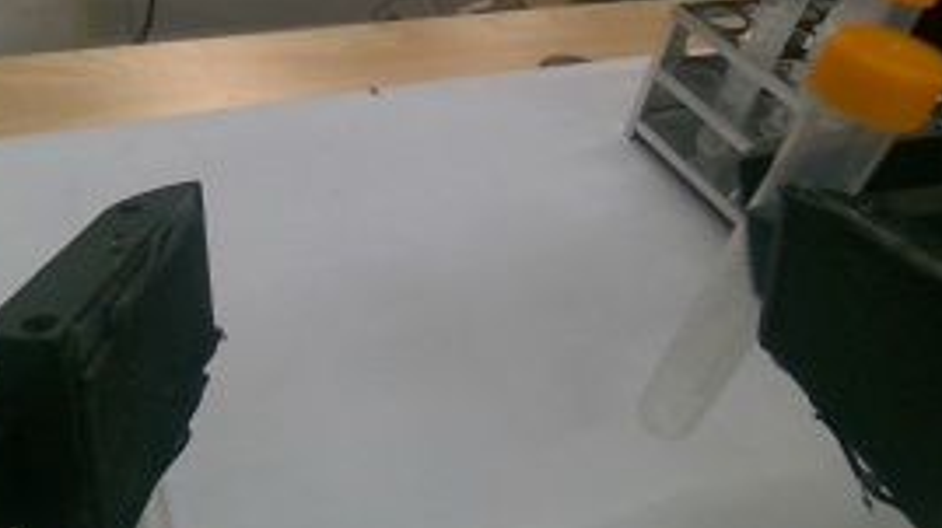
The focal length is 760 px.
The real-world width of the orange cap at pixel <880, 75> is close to two centimetres.
